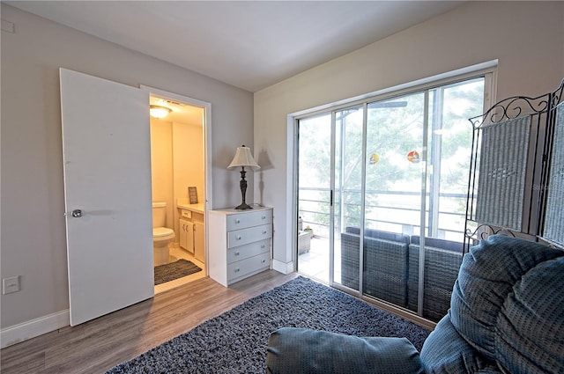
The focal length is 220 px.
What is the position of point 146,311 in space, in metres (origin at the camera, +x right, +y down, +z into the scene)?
(-1.29, 1.18, 2.09)

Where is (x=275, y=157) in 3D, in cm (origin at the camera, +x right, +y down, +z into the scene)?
(-9, -41, 303)

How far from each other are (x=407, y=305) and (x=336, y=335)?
154 centimetres

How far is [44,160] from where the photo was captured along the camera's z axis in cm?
179

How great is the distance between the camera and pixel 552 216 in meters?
1.04

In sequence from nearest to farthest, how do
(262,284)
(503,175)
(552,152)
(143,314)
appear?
1. (552,152)
2. (503,175)
3. (143,314)
4. (262,284)

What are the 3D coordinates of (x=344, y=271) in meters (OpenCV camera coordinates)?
(0.70, 0.96, 2.50)

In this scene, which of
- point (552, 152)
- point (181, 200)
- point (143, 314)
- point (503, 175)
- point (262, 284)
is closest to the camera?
point (552, 152)

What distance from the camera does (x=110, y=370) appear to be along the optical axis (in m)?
1.41

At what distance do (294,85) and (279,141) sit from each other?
71cm

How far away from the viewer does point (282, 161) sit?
9.66ft

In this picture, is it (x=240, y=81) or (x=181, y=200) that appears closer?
(x=240, y=81)

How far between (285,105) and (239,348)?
2.62m

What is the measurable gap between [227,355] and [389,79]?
2593mm

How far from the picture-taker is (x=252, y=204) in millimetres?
3301

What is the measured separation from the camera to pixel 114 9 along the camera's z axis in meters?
1.66

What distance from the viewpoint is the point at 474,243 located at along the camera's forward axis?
1638 millimetres

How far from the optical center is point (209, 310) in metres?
2.12

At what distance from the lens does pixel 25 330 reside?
1707mm

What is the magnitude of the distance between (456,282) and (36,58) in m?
3.10

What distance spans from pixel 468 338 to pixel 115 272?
257 cm

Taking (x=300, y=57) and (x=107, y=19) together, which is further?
(x=300, y=57)

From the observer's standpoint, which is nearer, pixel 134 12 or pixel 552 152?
pixel 552 152
